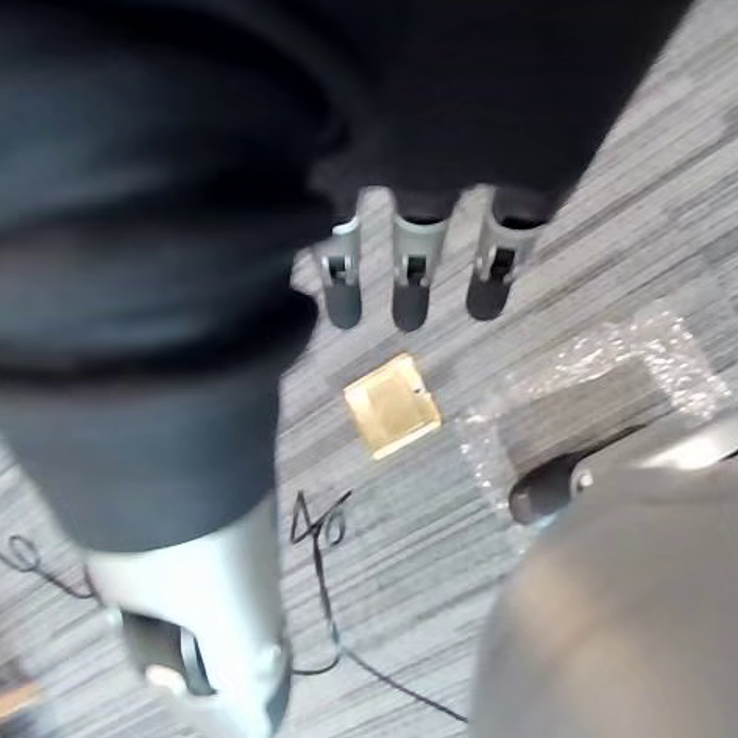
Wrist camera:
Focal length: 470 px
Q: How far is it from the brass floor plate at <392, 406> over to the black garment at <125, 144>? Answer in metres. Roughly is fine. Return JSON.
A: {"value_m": 0.61}
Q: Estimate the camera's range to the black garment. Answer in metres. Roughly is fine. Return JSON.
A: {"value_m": 0.04}
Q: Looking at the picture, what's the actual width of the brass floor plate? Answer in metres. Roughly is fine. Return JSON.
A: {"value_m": 0.11}
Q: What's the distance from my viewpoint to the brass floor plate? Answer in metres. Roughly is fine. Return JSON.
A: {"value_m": 0.65}
